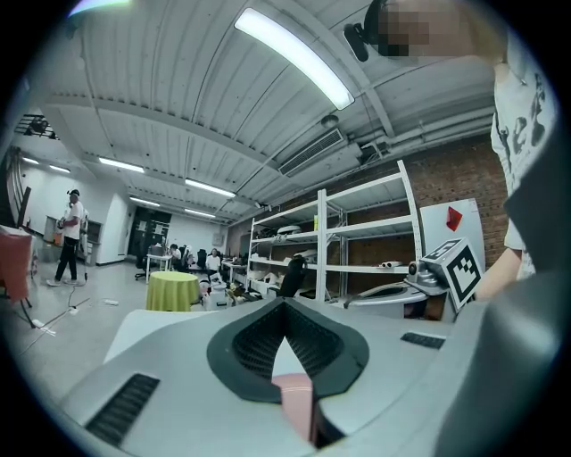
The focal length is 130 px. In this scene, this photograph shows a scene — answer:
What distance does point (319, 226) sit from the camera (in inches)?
64.70

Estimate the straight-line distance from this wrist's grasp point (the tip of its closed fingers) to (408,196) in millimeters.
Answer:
1411

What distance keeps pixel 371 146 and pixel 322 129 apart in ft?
2.456

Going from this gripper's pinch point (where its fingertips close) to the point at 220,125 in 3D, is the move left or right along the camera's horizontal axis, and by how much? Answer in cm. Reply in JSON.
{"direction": "left", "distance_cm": 99.5}

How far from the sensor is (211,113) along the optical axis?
1.455 metres

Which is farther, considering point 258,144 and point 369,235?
point 258,144

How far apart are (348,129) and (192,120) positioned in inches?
92.87

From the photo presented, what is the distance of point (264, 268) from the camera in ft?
11.717

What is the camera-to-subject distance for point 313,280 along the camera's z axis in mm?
2300

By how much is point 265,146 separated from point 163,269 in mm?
5182

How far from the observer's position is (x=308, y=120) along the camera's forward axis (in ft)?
5.180

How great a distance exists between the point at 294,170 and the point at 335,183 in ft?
2.627

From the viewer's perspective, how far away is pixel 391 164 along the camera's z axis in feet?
5.290

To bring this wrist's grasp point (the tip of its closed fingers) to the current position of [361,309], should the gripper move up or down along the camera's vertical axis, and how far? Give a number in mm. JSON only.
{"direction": "down", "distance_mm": 51}

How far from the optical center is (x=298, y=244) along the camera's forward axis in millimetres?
2797

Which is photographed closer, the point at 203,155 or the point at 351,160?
the point at 351,160

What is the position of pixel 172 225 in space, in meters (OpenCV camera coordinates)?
(-5.010, -0.087, 5.014)

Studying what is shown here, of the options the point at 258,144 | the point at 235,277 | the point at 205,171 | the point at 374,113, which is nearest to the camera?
the point at 374,113

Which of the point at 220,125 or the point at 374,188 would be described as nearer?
the point at 374,188

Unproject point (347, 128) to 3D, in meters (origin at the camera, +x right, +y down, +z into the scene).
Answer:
(0.911, -1.446, 1.597)

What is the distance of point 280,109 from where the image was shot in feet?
4.754

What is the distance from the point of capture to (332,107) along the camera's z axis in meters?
1.331

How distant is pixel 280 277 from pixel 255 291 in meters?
2.067

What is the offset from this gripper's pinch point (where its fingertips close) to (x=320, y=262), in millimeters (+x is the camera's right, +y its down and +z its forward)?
(416, 368, 1427)

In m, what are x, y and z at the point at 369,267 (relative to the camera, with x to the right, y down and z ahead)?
(0.794, 0.375, 1.113)

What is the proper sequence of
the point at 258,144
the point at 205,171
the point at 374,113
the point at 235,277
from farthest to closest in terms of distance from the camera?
the point at 235,277 > the point at 205,171 > the point at 258,144 > the point at 374,113

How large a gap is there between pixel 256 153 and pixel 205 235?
5.096 m
